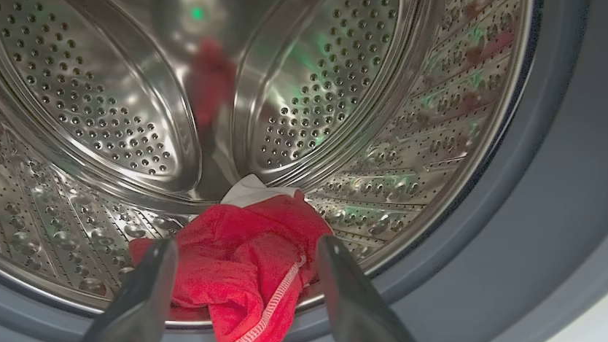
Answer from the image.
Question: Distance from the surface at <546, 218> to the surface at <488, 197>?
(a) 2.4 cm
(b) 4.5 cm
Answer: (a) 2.4 cm

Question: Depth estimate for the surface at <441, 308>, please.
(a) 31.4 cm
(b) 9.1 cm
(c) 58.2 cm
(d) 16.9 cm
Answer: (d) 16.9 cm

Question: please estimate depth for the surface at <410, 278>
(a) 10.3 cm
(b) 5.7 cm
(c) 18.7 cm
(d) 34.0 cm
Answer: (c) 18.7 cm

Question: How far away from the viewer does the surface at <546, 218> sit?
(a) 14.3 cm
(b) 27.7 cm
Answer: (a) 14.3 cm

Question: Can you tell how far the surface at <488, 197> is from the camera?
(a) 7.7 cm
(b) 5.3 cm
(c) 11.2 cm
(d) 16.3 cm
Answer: (d) 16.3 cm

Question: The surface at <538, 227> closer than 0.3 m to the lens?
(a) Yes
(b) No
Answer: (a) Yes

